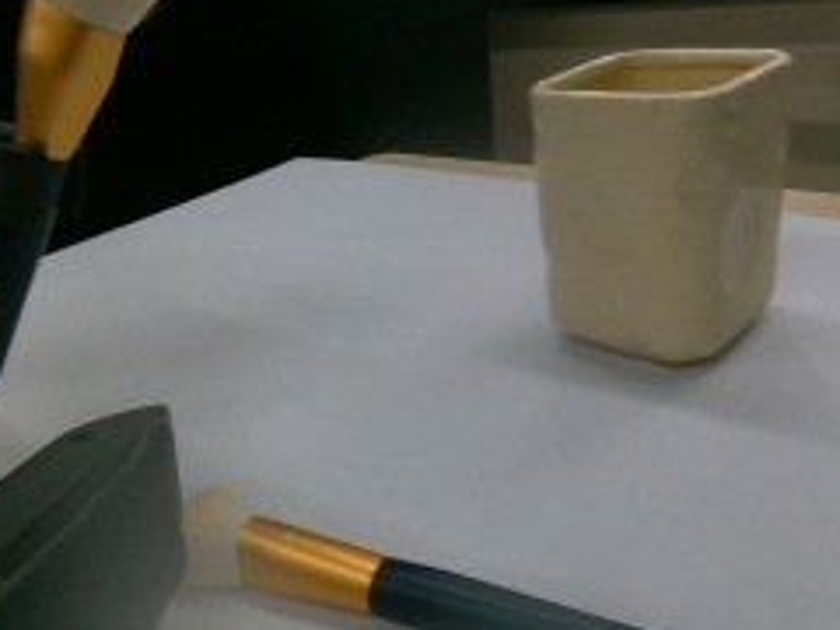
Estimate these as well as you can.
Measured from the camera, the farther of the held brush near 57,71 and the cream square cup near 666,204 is the cream square cup.
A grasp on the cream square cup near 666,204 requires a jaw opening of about 95 mm.
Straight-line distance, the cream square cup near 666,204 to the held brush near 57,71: 201 mm.
